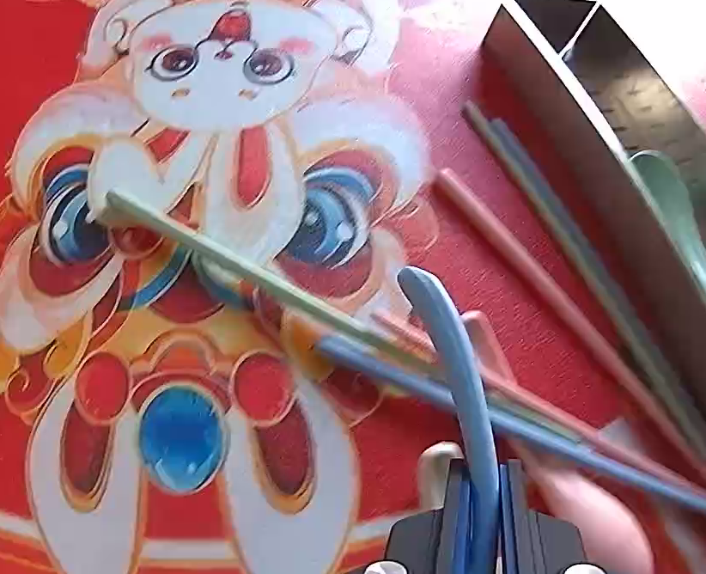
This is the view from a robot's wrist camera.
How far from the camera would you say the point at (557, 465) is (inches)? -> The camera is 7.5 in from the point at (557, 465).
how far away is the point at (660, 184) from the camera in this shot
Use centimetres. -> 25.8 cm, roughly.
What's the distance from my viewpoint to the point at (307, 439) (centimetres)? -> 19.1 cm from the camera.
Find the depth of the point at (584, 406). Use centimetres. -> It's about 21.2 cm away.
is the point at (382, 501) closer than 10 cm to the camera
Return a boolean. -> False
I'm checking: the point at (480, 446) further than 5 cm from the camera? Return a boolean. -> True
